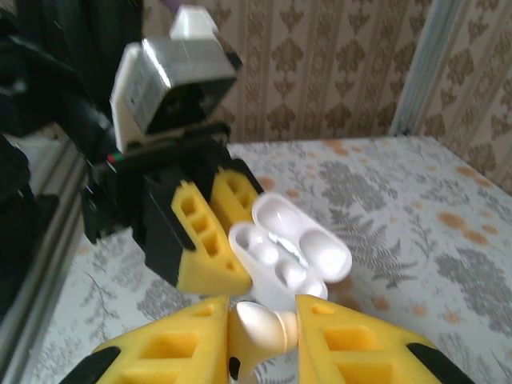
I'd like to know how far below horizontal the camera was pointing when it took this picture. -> 37°
